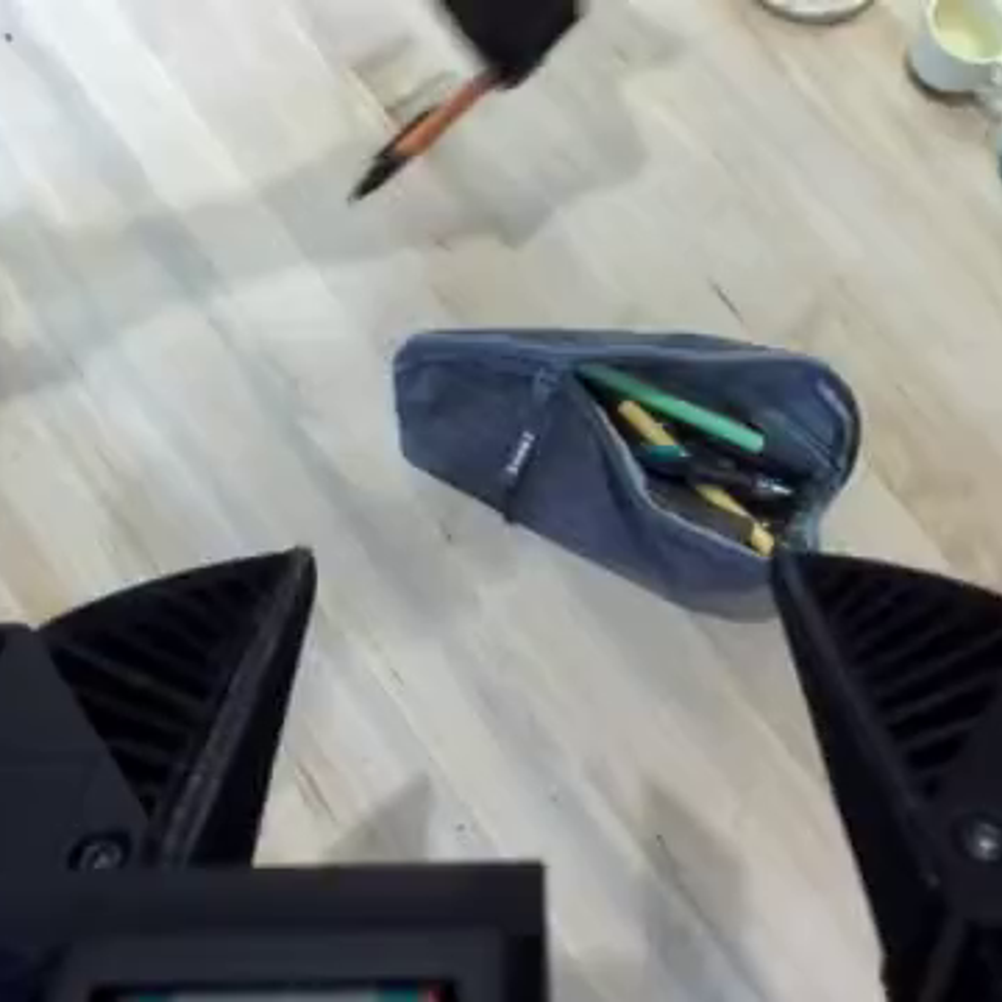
Operator: The open bag — how long is it, in m? No need to be exact. Answer in JSON.
Robot: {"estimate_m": 0.23}
Operator: how wide would u say the open bag is
In m, please. No need to be exact. Answer in JSON.
Robot: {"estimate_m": 0.12}
